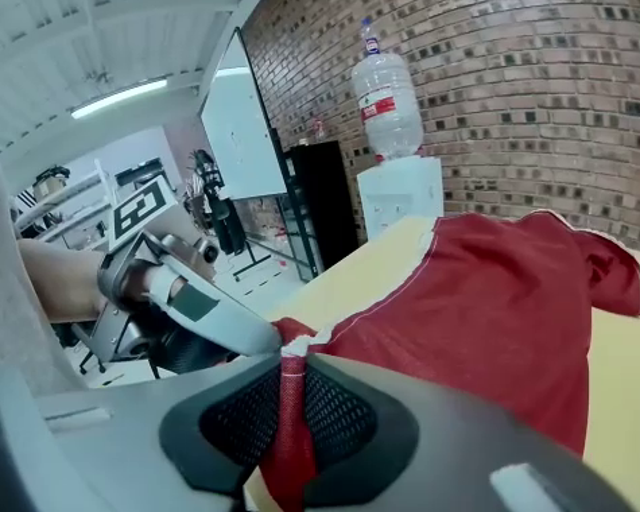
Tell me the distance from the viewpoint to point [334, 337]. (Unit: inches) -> 10 inches, roughly.
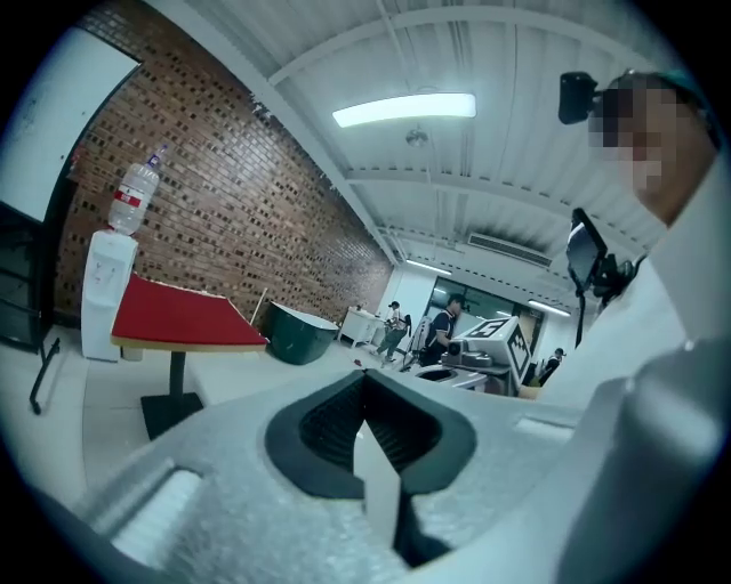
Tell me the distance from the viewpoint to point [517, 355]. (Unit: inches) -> 6 inches, roughly.
